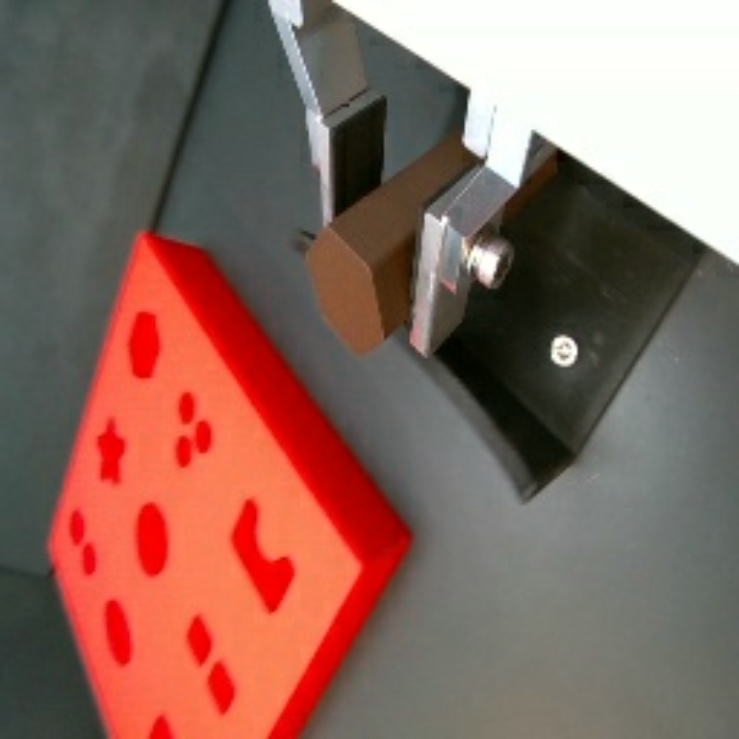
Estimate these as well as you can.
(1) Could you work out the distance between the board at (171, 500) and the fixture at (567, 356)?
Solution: 23.2 centimeters
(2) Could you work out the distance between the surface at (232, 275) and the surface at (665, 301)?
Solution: 26.1 centimeters
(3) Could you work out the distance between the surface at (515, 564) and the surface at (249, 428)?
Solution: 14.2 centimeters
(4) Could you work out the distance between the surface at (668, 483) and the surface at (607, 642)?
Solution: 5.6 centimeters
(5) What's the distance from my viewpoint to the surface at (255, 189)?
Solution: 31.3 centimeters
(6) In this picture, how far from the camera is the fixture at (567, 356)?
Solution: 18.9 centimeters
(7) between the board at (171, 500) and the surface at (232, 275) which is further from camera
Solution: the surface at (232, 275)
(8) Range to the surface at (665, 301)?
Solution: 17.3 centimeters
